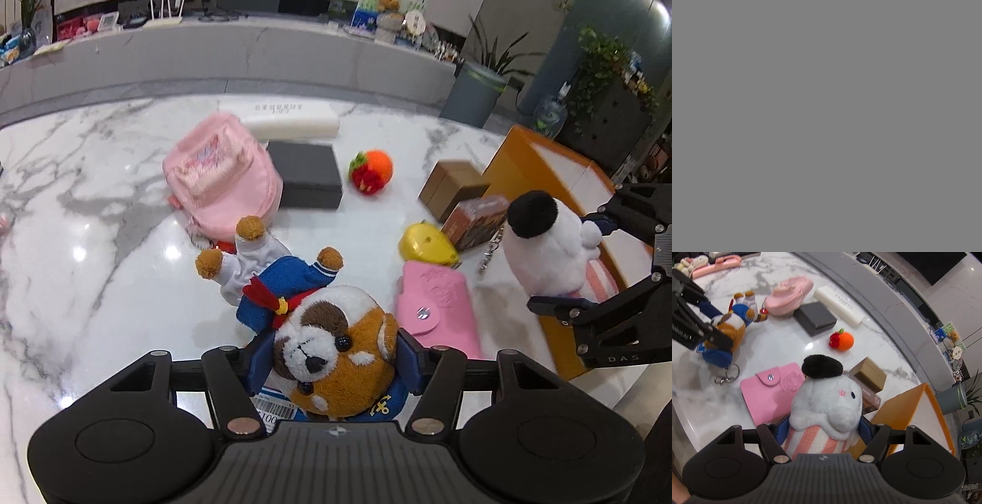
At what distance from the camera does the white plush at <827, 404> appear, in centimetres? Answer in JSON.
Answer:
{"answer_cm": 8.7}
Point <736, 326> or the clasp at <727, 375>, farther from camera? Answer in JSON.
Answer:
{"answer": "clasp at <727, 375>"}
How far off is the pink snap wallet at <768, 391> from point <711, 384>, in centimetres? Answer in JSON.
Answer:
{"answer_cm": 10.0}
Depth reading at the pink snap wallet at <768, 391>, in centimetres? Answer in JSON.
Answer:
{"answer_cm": 20.1}
